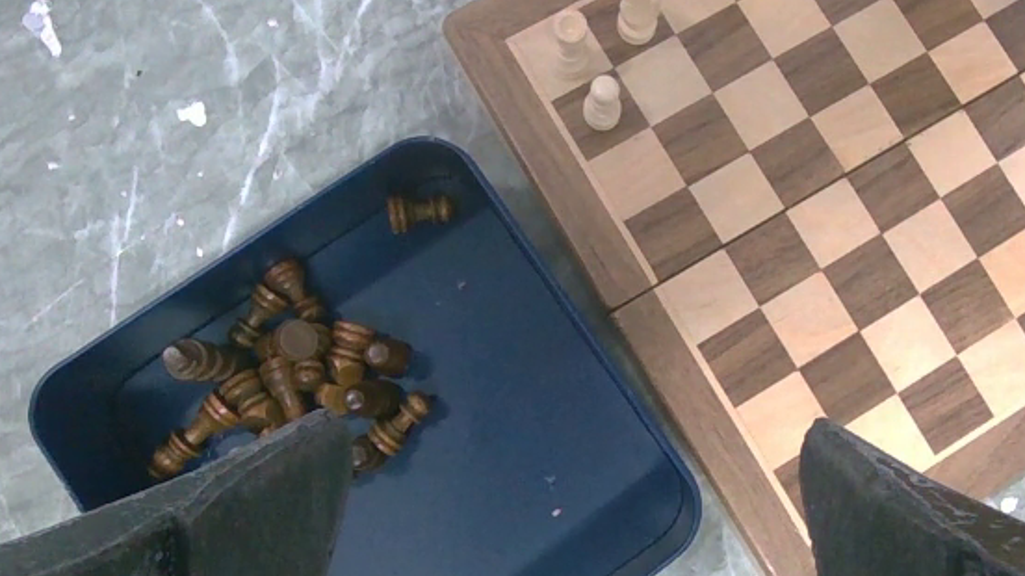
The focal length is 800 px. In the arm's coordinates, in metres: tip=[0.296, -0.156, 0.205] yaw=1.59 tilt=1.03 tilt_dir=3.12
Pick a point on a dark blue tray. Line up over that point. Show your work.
Dark blue tray: at (544, 422)
Where the gripper would land: (563, 439)
Gap right in the image ≈ -0.009 m
Gap up in the image ≈ 0.007 m
Image right, in the arm's axes = (cos(yaw), sin(yaw)) = (cos(1.59), sin(1.59)) = (-0.019, 1.000)
Image up, in the arm's axes = (-sin(yaw), cos(yaw)) = (-1.000, -0.019)
Move = gap right × image right + gap up × image up = -0.009 × (-0.019, 1.000) + 0.007 × (-1.000, -0.019) = (-0.007, -0.009) m
Target = tip + move = (0.296, -0.156) + (-0.007, -0.009) = (0.289, -0.165) m
Distance to move = √((-0.007)² + (-0.009)²) = 0.011 m
Lined up before moving (within 0.02 m)? 0.011 < 0.02, so yes
